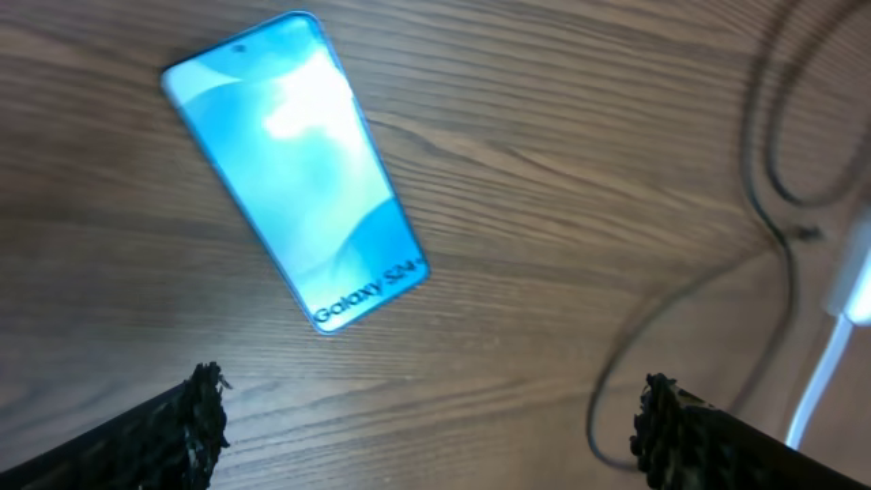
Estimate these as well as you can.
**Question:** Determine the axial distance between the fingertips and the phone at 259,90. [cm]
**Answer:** 14.8 centimetres.

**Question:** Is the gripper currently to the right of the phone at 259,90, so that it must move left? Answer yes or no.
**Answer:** Yes.

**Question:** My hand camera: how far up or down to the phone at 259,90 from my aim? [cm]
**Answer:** Up 4.6 centimetres.

